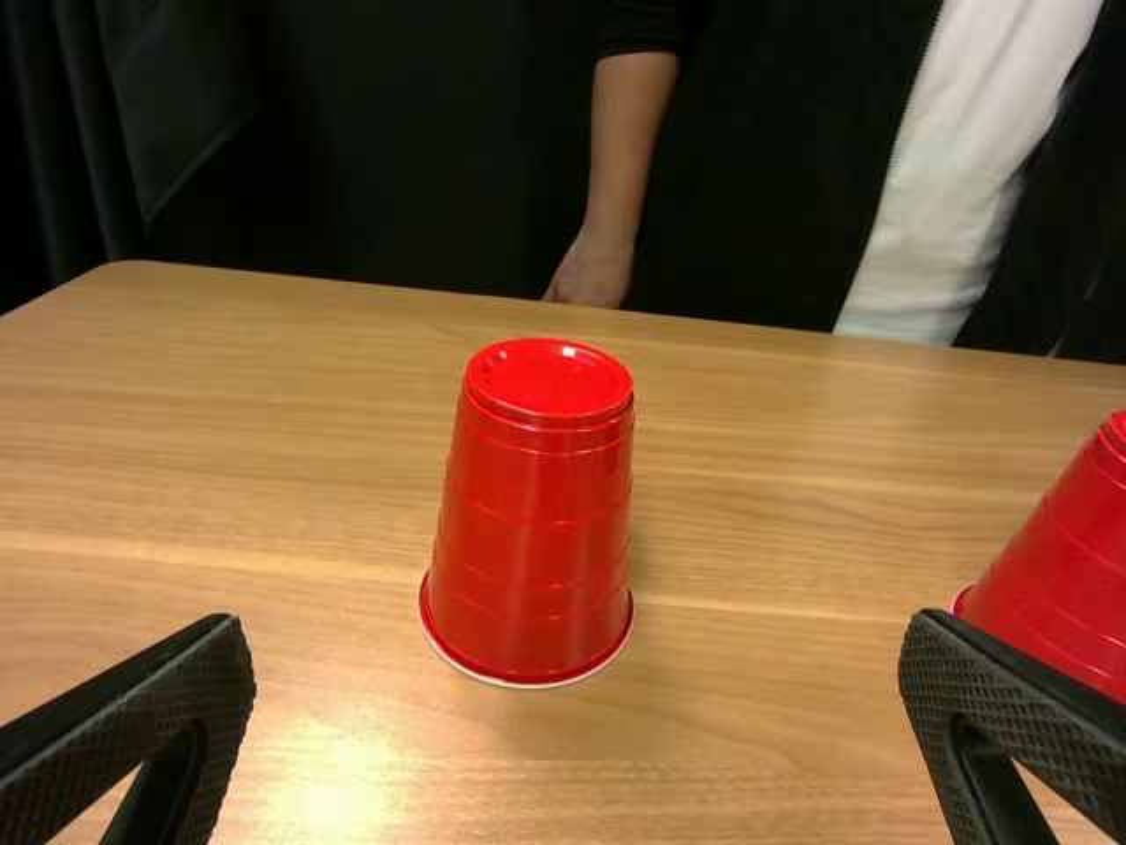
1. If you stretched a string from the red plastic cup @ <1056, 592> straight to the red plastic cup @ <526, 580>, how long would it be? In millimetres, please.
about 209 millimetres
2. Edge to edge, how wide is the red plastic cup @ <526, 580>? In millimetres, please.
about 70 millimetres
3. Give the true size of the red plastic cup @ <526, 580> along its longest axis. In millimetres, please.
about 133 millimetres
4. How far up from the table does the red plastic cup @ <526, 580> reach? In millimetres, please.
about 113 millimetres
